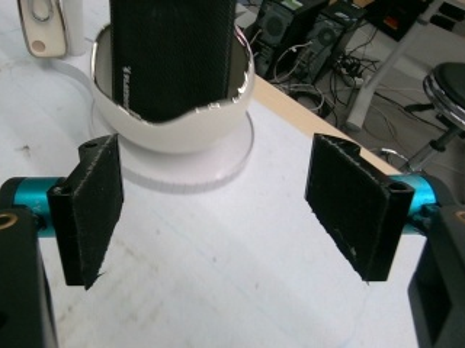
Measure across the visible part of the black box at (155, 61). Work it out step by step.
Real size ≈ 9.2 cm
Edges: (114, 61), (230, 61)
Size in pixels = 230 − 114 = 116 px
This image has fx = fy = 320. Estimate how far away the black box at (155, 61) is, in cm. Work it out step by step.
Distance = focal length × real size / size in pixels = 320 × 9.2 / 116 = 25.4 cm
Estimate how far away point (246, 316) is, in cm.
22.7
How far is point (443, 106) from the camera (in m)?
0.79
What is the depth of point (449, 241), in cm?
6.3
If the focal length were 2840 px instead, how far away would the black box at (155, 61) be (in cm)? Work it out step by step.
Distance = focal length × real size / size in pixels = 2840 × 9.2 / 116 = 225.2 cm
